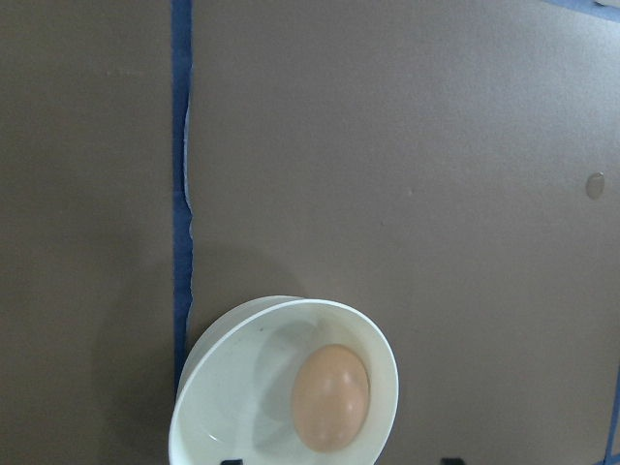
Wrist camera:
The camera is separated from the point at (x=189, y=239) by 23.1cm.
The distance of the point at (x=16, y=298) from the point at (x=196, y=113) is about 11.8cm.
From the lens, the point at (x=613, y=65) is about 34.9cm away.
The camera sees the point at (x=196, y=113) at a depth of 22.2cm.
